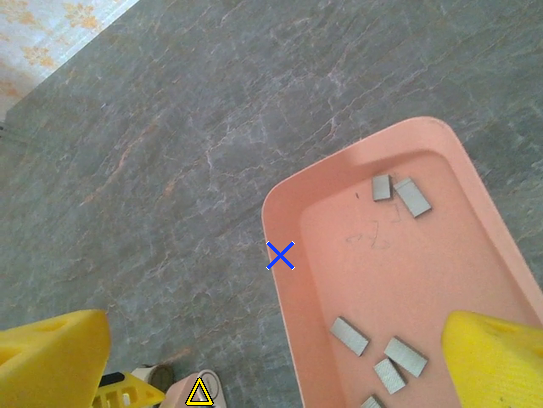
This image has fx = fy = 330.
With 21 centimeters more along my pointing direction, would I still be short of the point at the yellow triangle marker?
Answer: no
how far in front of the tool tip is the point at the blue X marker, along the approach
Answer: around 12.2 centimeters
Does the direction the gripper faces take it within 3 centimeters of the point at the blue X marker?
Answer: no
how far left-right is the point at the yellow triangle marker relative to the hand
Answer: 5.9 centimeters left
